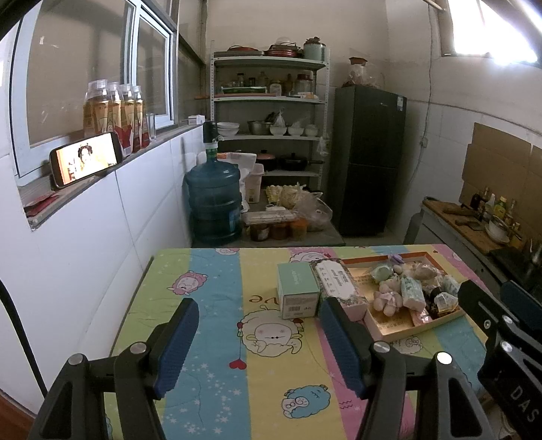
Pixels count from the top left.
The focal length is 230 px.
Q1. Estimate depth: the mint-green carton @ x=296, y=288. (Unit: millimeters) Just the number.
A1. 384

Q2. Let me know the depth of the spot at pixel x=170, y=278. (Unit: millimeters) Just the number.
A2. 484

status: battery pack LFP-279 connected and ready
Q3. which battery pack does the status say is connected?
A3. the connected battery pack is LFP-279.

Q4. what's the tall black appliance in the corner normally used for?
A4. keeping food cold

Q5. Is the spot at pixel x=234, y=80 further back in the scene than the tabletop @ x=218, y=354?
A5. yes

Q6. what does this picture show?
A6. a kitchen with a colorful cartoon-patterned table, a metal shelf of dishes, a dark fridge and black gripper parts in the foreground.

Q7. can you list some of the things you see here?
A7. phone, water jug, shelves, fridge, bottles, bowls, gripper

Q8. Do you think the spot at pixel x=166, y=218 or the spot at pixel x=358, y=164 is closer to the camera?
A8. spot at pixel x=166, y=218

